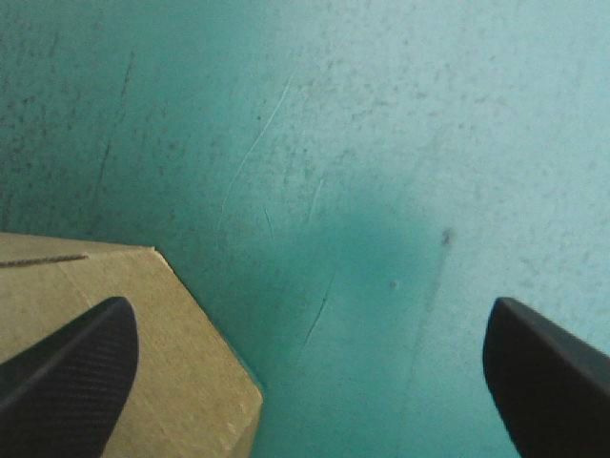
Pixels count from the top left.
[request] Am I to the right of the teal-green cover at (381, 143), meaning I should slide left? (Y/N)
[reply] N
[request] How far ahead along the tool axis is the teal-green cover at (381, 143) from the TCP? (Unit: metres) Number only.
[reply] 0.142
